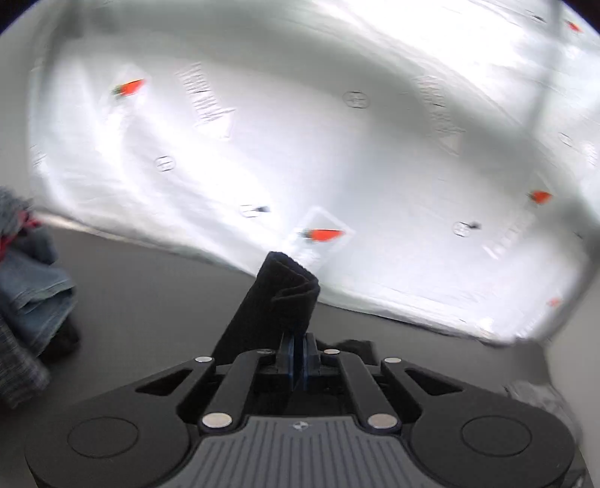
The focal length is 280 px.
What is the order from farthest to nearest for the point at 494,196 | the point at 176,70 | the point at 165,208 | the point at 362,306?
the point at 362,306, the point at 165,208, the point at 494,196, the point at 176,70

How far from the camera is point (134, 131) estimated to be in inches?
16.81

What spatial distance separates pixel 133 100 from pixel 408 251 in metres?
0.618

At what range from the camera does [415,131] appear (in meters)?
0.410

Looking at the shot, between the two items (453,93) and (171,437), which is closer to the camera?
(171,437)

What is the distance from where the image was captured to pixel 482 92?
359 millimetres

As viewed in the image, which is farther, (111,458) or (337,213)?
(337,213)

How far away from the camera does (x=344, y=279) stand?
59.3 cm

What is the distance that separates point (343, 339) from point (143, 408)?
1.646ft

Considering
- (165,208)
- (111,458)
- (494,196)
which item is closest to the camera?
(111,458)

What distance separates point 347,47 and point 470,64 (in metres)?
0.237

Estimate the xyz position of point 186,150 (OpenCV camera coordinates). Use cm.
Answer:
(-20.7, -22.2, 45.2)

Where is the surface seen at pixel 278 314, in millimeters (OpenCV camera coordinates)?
(-11, 22, 144)

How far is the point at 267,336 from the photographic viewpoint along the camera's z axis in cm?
14.2

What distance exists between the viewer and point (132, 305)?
41.0 cm

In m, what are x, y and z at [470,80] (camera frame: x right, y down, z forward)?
(0.311, -0.350, 0.352)

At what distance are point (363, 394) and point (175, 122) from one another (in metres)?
0.522

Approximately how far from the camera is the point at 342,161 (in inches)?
17.57

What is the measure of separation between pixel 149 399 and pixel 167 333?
1.231ft

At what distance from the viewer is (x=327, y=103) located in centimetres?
39.9

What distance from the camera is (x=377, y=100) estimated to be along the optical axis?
391 mm

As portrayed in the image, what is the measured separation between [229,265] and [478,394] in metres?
0.567

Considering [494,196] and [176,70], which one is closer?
[176,70]
